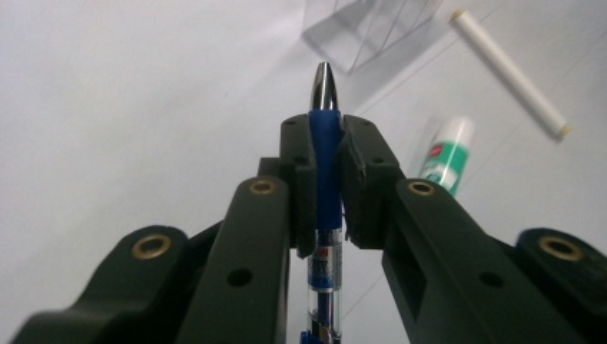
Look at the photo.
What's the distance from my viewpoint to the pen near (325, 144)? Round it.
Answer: roughly 4 in
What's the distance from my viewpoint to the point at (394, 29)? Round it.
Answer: roughly 11 in
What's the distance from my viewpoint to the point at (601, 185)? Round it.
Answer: roughly 10 in
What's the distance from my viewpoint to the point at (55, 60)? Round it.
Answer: roughly 9 in
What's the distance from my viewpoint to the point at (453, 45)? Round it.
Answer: roughly 11 in
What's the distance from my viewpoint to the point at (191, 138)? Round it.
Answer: roughly 9 in
